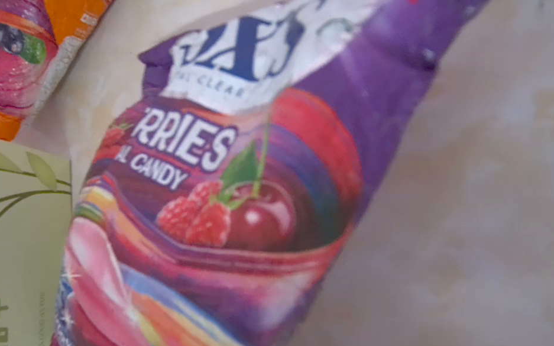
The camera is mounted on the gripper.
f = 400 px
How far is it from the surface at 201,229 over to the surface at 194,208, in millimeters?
Around 6 millimeters.

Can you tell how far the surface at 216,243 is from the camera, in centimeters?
Around 8.5 centimeters.

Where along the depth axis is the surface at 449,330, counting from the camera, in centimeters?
Around 11.8 centimeters.

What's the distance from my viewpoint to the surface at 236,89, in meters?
Around 0.110 meters.

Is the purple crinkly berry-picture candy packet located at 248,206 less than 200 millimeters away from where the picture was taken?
Yep.

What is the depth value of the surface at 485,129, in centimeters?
Around 12.5 centimeters.

